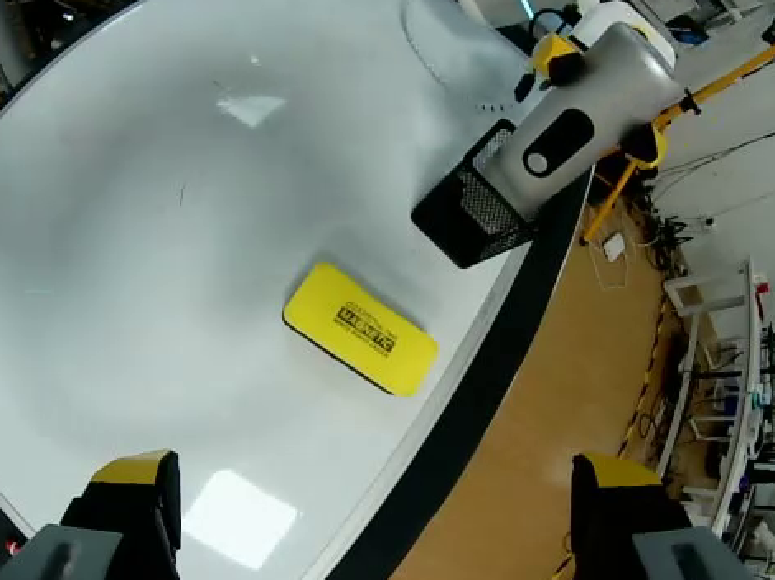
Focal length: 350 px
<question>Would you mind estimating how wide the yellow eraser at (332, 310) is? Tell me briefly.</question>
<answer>The breadth of the yellow eraser at (332, 310) is about 4.9 cm.</answer>
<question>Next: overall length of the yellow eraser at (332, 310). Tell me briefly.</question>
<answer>The true length of the yellow eraser at (332, 310), not its pixel size, is 11.1 cm.</answer>
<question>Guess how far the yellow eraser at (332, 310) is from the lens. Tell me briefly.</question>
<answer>From the viewpoint of this photo, the yellow eraser at (332, 310) is 23.6 cm away.</answer>
